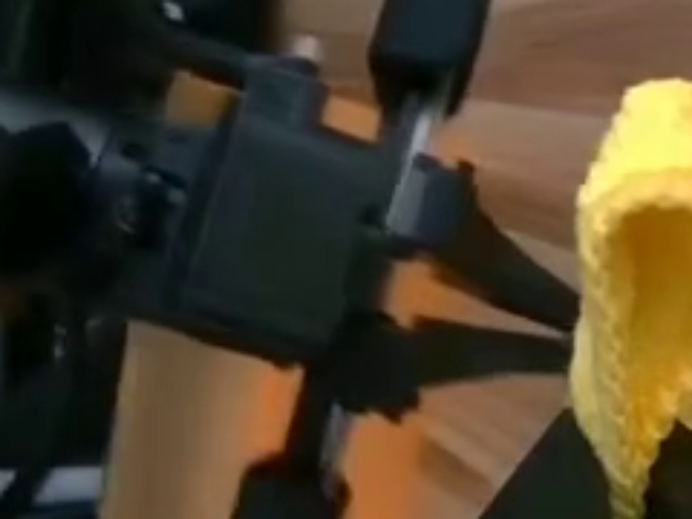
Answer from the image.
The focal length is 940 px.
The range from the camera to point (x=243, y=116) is 20 cm.
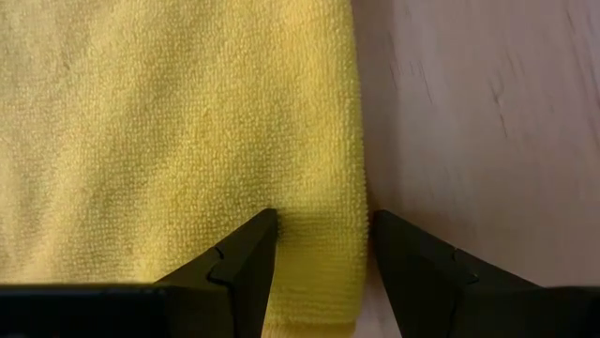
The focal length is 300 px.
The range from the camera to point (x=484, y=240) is 10 cm.
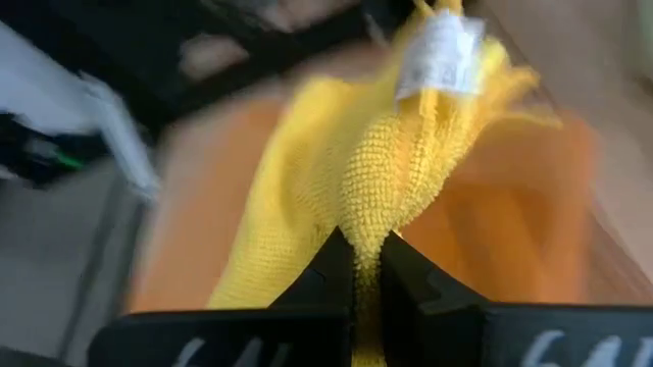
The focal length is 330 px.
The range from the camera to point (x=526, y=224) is 21 cm.
